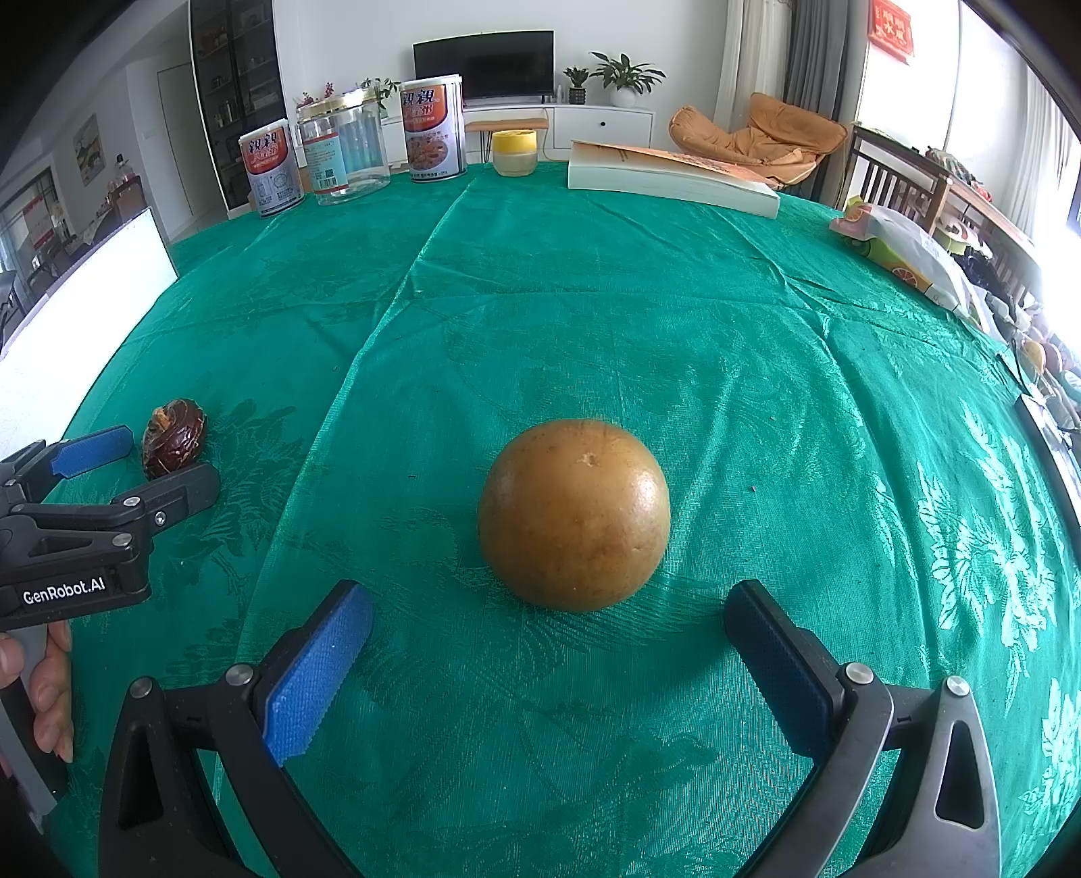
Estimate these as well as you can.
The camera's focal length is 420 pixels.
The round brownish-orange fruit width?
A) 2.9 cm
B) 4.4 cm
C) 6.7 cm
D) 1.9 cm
B
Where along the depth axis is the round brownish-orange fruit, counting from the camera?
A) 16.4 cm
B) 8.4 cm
B
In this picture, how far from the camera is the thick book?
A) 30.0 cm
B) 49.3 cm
A
